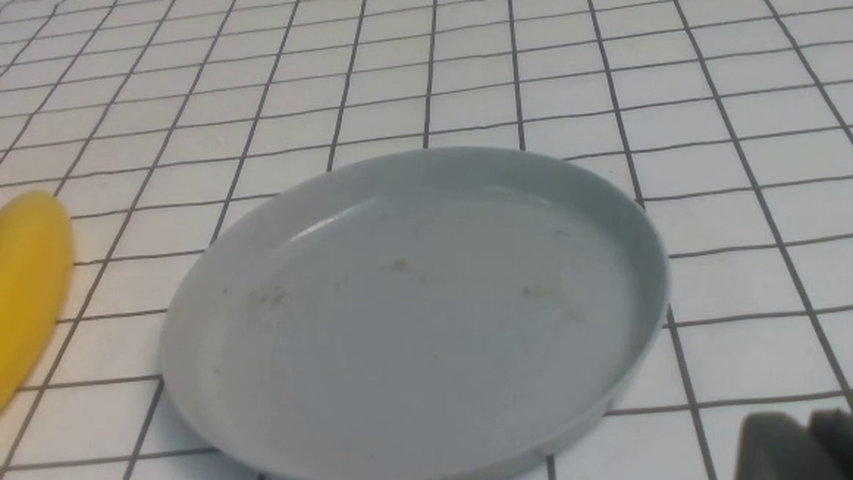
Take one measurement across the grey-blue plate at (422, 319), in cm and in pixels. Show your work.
Real span ≈ 18.3 cm
Edges: (162, 356), (666, 293)
Span in the image = √((666 - 162)² + (356 - 293)²) = 508 px
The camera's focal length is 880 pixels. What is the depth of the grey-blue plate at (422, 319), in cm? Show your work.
Depth = focal length · real span / span in the image = 880 · 18.3 / 508 = 31.7 cm
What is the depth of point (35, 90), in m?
0.533
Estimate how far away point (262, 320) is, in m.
0.349
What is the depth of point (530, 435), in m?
0.291
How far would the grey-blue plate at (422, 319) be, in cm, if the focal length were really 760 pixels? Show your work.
Depth = focal length · real span / span in the image = 760 · 18.3 / 508 = 27.4 cm
